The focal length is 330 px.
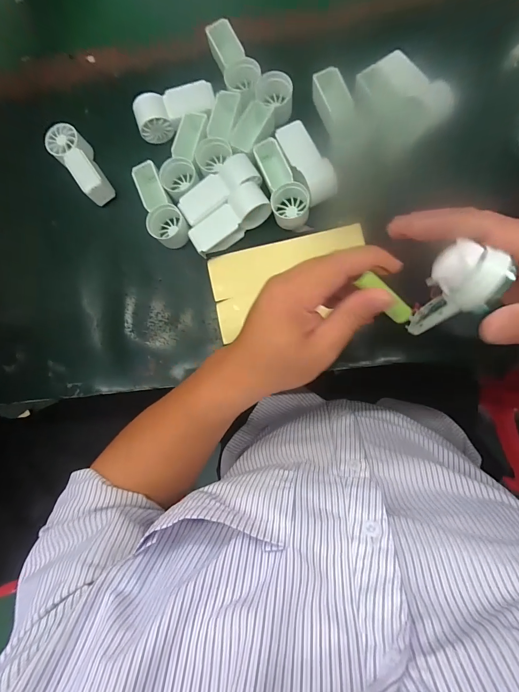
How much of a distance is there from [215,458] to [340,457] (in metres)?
0.238

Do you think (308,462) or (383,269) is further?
(308,462)

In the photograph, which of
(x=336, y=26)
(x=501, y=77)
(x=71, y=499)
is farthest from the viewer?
(x=336, y=26)

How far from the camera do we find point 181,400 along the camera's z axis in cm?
28.6

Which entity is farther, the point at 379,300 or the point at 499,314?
the point at 379,300

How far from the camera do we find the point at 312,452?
1.046ft

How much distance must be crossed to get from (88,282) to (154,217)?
0.383ft

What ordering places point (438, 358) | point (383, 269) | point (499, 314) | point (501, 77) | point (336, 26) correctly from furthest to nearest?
point (438, 358), point (336, 26), point (501, 77), point (383, 269), point (499, 314)

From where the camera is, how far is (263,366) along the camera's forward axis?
0.233m

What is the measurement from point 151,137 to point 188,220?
0.380 ft

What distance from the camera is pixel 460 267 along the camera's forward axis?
7.82 inches

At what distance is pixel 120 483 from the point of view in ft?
0.942

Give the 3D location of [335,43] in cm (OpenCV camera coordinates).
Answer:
(10.3, -41.0, 44.5)

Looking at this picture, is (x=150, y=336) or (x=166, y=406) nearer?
(x=166, y=406)

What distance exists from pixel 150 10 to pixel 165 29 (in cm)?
2.7

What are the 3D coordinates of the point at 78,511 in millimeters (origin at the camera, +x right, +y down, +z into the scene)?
(-152, 139, 276)

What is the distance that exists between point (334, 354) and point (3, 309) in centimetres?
45.0

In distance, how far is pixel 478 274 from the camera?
0.193m

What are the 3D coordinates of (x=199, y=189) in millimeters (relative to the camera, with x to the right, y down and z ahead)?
(-66, -172, 361)

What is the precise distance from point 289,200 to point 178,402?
0.252m

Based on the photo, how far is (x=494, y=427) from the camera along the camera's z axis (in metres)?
0.917

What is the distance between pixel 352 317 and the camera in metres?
0.219

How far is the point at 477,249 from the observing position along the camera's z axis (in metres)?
0.198
